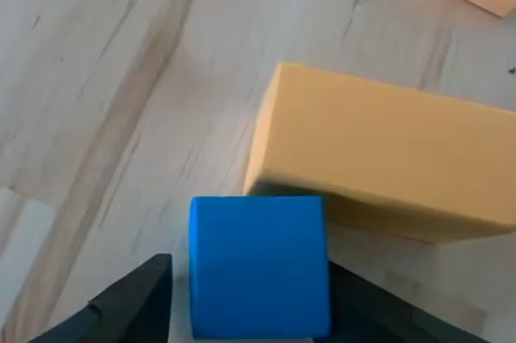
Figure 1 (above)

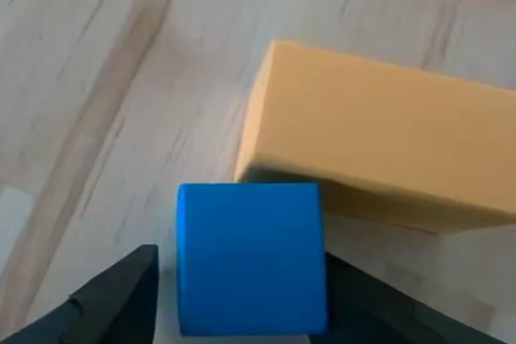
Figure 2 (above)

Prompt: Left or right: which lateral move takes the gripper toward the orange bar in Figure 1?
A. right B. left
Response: A. right

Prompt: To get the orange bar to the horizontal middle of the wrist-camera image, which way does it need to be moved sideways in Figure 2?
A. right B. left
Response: B. left

